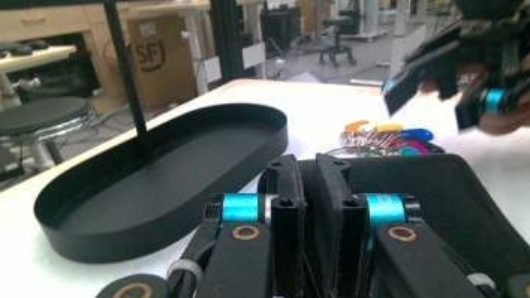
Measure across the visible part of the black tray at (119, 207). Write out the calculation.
Physical size ≈ 27.7 cm
Opposite edges: (50, 241), (287, 122)
Size in the image = √((287 - 50)² + (241 - 122)²) = 265 px
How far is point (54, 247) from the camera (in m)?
0.26
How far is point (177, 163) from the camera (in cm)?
38.2
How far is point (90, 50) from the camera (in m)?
2.41
